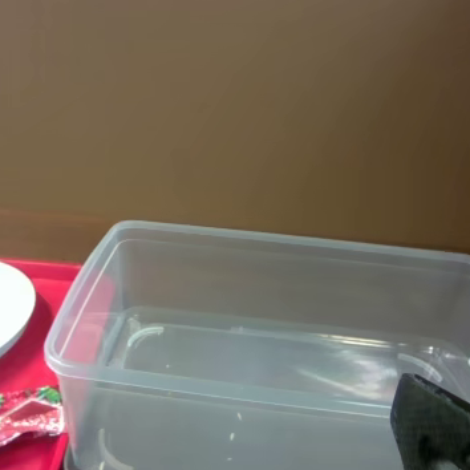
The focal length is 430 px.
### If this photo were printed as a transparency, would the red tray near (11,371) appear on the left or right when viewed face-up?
left

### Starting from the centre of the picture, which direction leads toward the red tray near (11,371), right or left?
left

